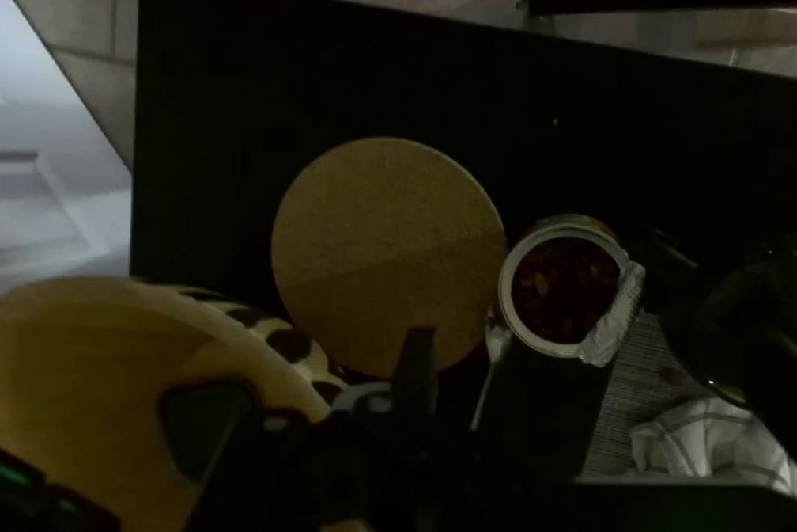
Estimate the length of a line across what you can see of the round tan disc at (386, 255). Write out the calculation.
Real size ≈ 17.9 cm
Opposite edges: (353, 368), (419, 144)
Size in the image = √((419 − 353)² + (368 − 144)²) = 234 px
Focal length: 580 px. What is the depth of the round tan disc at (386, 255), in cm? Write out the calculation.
Depth = focal length × real size / size in the image = 580 × 17.9 / 234 = 44.4 cm
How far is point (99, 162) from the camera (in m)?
1.184
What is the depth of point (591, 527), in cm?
7.5
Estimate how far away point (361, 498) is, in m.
0.116
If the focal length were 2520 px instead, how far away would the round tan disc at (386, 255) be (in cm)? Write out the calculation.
Depth = focal length × real size / size in the image = 2520 × 17.9 / 234 = 192.8 cm
